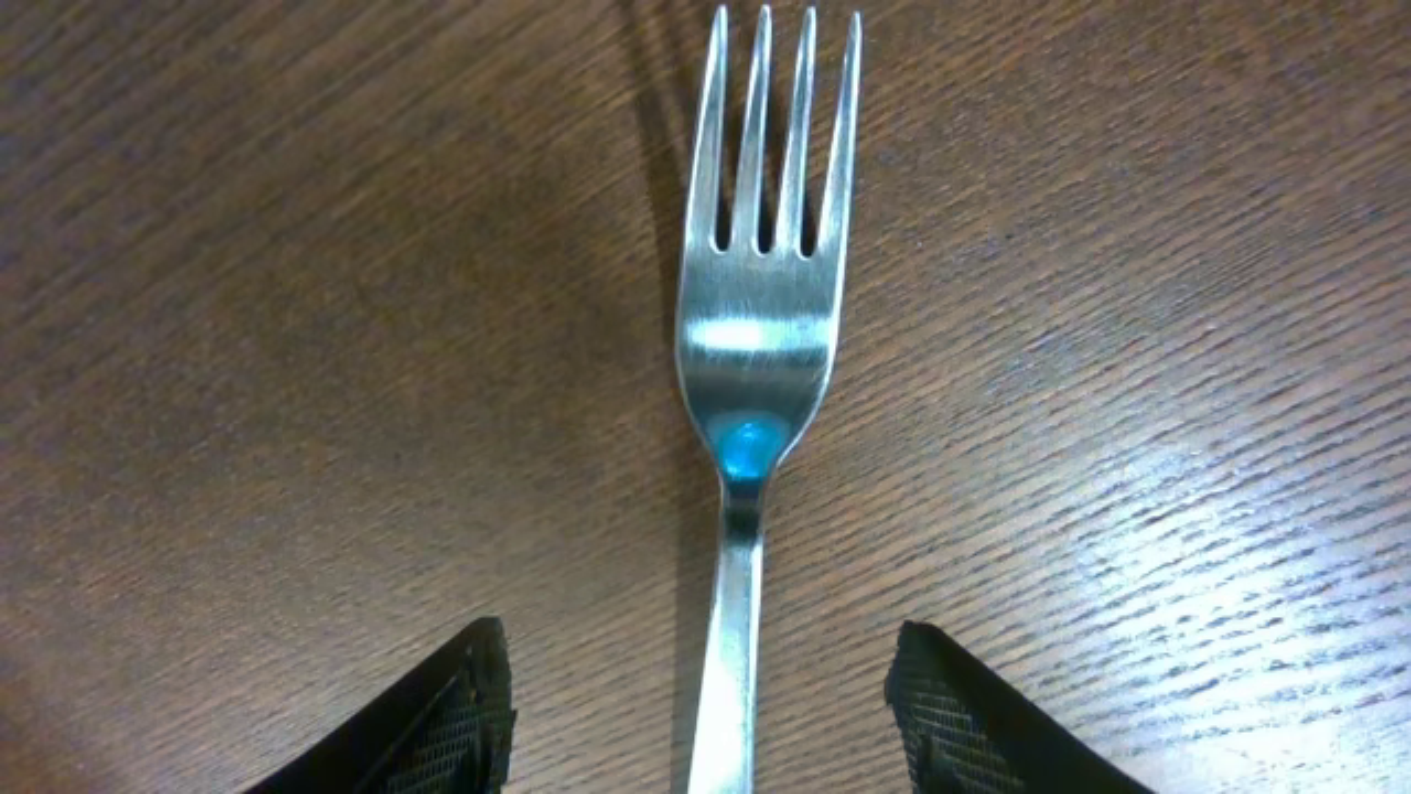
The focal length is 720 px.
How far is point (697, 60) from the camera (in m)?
0.11
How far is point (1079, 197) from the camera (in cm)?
11.1
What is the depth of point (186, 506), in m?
0.14
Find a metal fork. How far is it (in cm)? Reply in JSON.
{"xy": [759, 331], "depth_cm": 11.5}
